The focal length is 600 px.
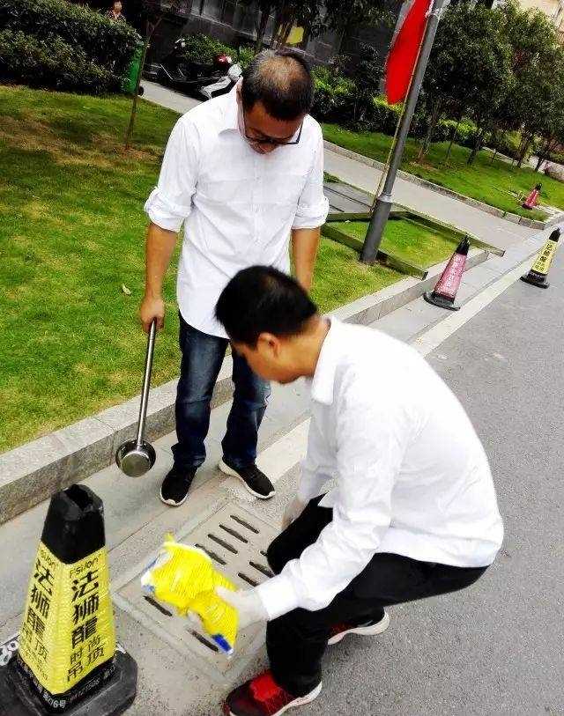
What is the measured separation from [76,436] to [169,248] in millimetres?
999

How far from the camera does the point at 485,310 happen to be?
7332mm

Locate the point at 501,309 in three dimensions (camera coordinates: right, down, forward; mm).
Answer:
(2780, -613, 7590)

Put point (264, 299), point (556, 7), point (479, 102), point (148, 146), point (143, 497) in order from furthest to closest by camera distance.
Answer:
point (556, 7) > point (479, 102) > point (148, 146) > point (143, 497) > point (264, 299)

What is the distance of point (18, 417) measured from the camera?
2844 mm

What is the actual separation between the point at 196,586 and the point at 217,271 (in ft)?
4.65

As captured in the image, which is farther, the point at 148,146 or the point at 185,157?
the point at 148,146

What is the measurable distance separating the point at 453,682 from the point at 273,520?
1.06 meters

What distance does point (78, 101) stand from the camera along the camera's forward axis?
34.4 feet

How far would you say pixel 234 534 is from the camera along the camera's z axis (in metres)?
2.82

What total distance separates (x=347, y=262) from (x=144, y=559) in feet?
15.6

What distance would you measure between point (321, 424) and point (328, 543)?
387 mm

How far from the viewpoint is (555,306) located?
8508mm

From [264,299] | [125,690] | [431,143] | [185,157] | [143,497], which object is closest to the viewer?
[264,299]

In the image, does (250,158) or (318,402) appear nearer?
(318,402)

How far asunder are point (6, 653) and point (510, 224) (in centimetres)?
1439

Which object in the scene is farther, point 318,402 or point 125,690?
point 125,690

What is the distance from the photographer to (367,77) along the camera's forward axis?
794 inches

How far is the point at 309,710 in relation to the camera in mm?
2156

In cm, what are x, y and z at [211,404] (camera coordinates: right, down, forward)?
(-44, 29, 375)

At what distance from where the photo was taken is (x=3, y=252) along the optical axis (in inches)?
174

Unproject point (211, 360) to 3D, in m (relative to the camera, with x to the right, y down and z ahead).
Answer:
(-0.32, 0.01, 2.69)

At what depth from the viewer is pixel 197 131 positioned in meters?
2.30
